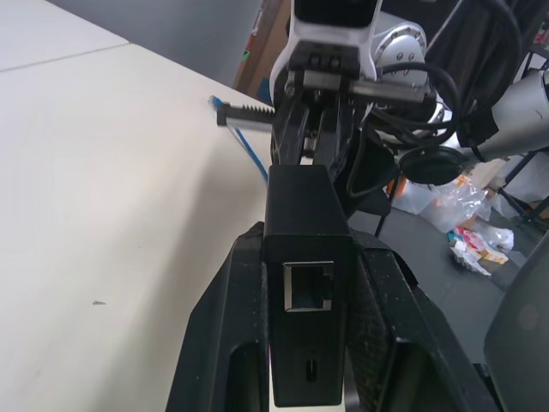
1. What's the depth of the point at 279,400 in this frame, in mm? Tell me briefly.
90mm from the camera.
2. Tell me how far into the scene the point at 165,227 sits, measured from the camera. Answer in mm. Tell me briefly.
About 265mm from the camera.
3. What distance separates the point at 369,287 from the point at 309,220, in mm? Answer in a sentence.
They're about 23mm apart.
4. nearer the camera? the point at 364,301 or the point at 407,28
Tell me briefly.
Should be the point at 364,301.
5. farther from camera: the point at 309,220 or the point at 503,118? Answer in a sentence.
I'd go with the point at 503,118.
